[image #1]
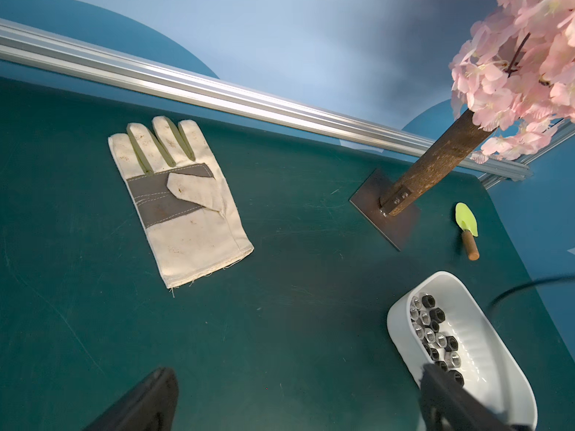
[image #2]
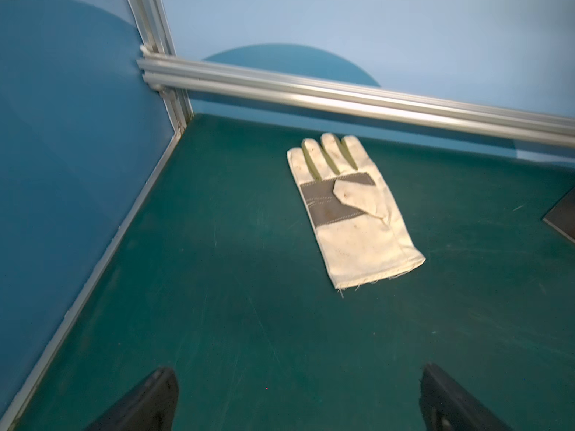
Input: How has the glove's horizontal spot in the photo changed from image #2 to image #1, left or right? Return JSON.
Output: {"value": "left"}
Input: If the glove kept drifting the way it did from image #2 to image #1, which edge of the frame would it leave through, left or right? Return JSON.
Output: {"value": "left"}
